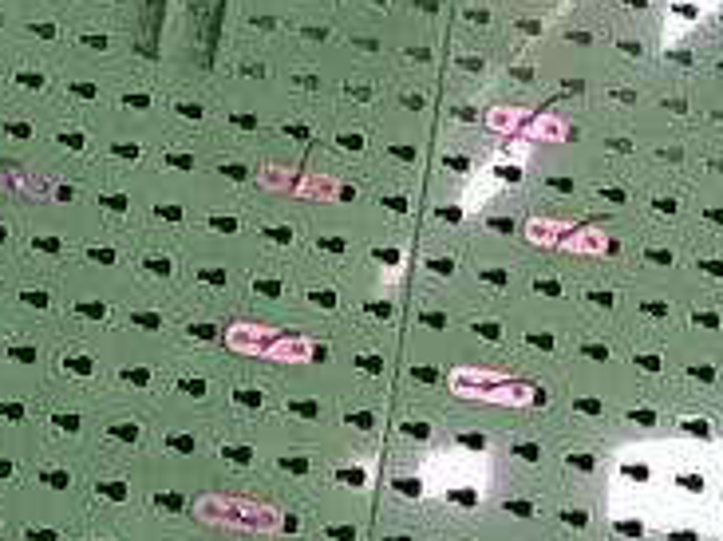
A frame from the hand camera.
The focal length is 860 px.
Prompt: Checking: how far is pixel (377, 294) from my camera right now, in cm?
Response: about 77.9 cm

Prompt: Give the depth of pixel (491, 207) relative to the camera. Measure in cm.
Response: about 82.1 cm

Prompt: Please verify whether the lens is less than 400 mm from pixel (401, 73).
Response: nope

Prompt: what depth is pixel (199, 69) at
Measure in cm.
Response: about 79.3 cm

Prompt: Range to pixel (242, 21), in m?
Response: about 0.812 m

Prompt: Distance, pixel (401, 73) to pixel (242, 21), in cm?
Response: about 15.6 cm

